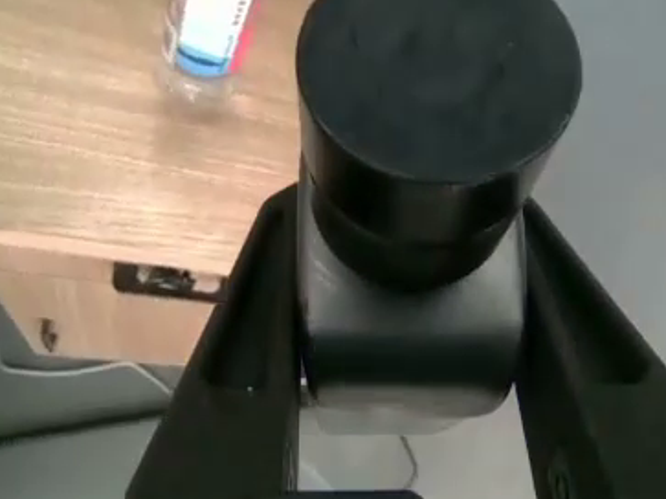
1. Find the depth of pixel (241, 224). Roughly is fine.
0.44 m.
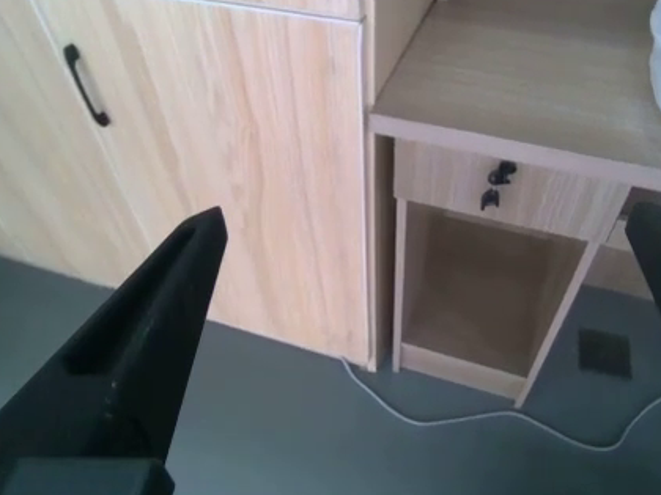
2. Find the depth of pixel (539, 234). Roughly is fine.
1.06 m.
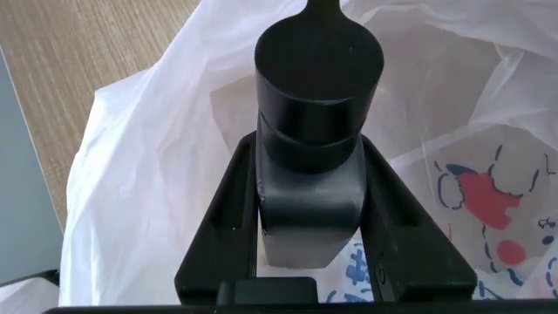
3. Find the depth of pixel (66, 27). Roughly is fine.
0.19 m.
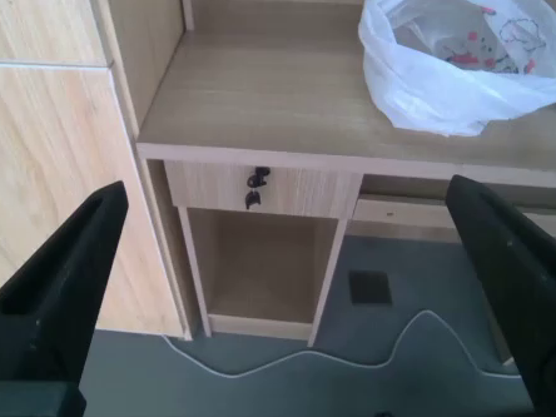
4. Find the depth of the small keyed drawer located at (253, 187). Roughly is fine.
0.55 m.
